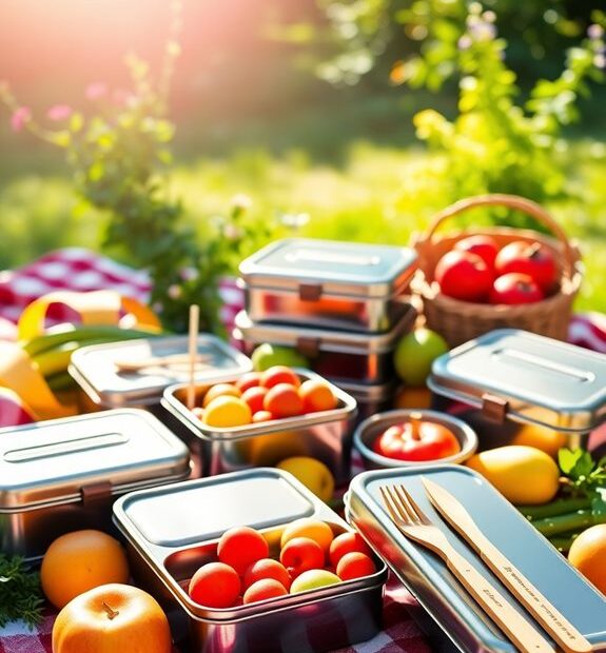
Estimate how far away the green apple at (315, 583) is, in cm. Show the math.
Opposite edges: (289, 590), (340, 578)
Real size ~ 7.2 cm
Size in pixels = sqrt((340 - 289)**2 + (590 - 578)**2) = 52 px
Focal length ~ 1140 px
Depth = focal length * real size / size in pixels = 1140 * 7.2 / 52 = 157.8 cm
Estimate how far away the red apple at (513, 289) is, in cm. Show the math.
Opposite edges: (490, 294), (543, 294)
Real size ~ 12.2 cm
Size in pixels = 543 - 490 = 53 px
Depth = focal length * real size / size in pixels = 1140 * 12.2 / 53 = 262.4 cm
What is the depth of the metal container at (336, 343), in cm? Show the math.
Opposite edges: (233, 334), (413, 324)
Real size ~ 37.0 cm
Size in pixels = sqrt((413 - 233)**2 + (334 - 324)**2) = 180 px
Depth = focal length * real size / size in pixels = 1140 * 37.0 / 180 = 234.3 cm
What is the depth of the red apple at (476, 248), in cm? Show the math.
Opposite edges: (455, 243), (494, 263)
Real size ~ 10.7 cm
Size in pixels = sqrt((494 - 455)**2 + (263 - 243)**2) = 44 px
Depth = focal length * real size / size in pixels = 1140 * 10.7 / 44 = 277.2 cm
